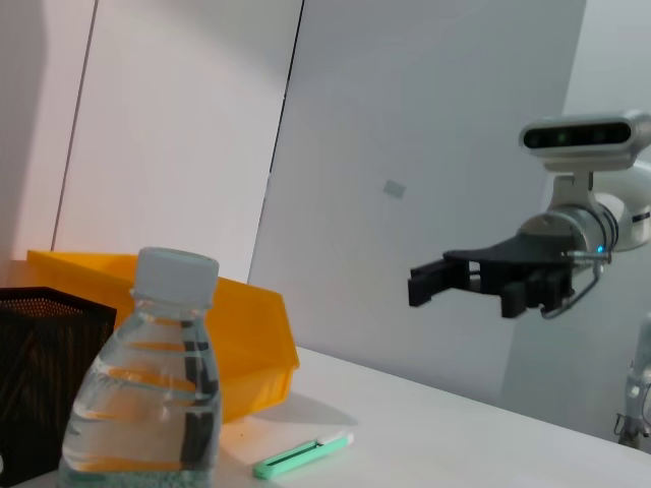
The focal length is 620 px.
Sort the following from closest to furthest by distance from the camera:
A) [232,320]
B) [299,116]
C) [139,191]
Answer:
1. [232,320]
2. [139,191]
3. [299,116]

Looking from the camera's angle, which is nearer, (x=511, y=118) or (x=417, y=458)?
(x=417, y=458)

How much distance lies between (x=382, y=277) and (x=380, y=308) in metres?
0.046

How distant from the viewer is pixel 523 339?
8.086ft

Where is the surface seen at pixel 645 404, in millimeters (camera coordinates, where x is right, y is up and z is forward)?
(1055, -510, 2018)

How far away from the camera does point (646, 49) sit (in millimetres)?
2278

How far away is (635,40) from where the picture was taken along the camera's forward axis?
228.8 centimetres

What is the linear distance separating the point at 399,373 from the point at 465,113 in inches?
14.89

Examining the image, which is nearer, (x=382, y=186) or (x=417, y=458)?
(x=417, y=458)

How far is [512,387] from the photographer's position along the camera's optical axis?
8.133 ft

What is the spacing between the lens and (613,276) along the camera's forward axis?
238.4 centimetres

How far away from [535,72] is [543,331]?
1.807 metres

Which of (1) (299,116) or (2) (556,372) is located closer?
(1) (299,116)

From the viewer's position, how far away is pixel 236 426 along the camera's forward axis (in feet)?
1.834

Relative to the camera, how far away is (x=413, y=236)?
34.63 inches

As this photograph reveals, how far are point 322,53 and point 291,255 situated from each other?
305 mm

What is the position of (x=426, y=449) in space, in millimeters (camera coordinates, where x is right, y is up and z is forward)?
(104, -197, 601)

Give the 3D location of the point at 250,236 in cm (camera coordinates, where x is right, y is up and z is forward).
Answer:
(-10.2, 1.5, 92.9)

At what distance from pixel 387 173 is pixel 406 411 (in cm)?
34.4

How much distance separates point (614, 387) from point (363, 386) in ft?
6.439

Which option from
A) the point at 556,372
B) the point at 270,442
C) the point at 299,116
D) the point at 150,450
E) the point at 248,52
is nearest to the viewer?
the point at 150,450

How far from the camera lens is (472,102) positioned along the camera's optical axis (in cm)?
85.9

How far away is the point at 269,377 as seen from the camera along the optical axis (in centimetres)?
53.5
